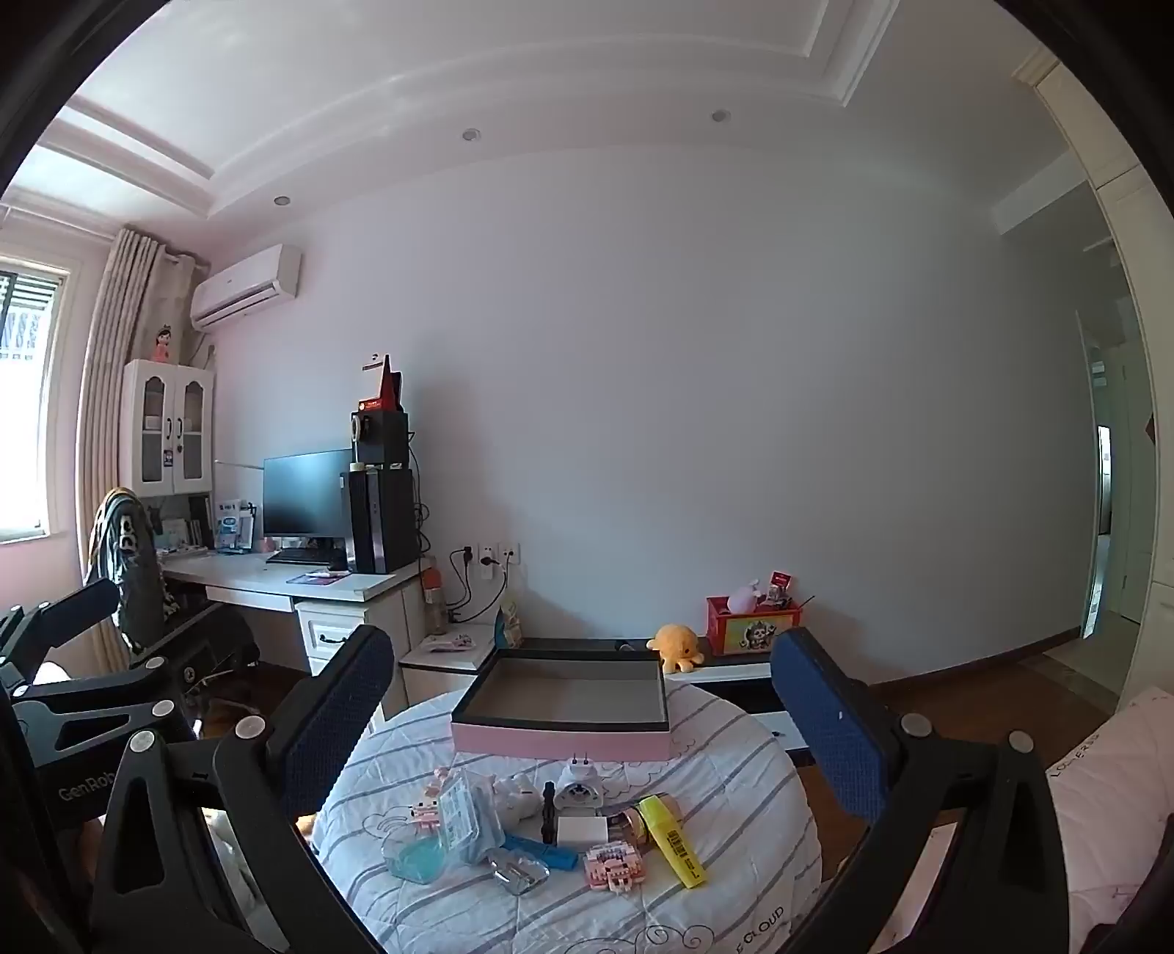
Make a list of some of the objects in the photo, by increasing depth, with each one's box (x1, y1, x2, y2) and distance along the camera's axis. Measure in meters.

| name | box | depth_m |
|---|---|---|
| pink cartoon toy | [584, 841, 645, 894] | 0.301 |
| clear plastic packet | [486, 848, 550, 896] | 0.302 |
| yellow highlighter | [638, 796, 706, 889] | 0.324 |
| small white box | [557, 815, 608, 852] | 0.353 |
| pink cartoon toy | [410, 768, 449, 831] | 0.373 |
| pink box | [451, 649, 671, 762] | 0.656 |
| orange plush toy | [646, 625, 704, 674] | 1.431 |
| black computer tower | [346, 467, 420, 574] | 1.483 |
| black computer monitor | [262, 449, 352, 538] | 1.696 |

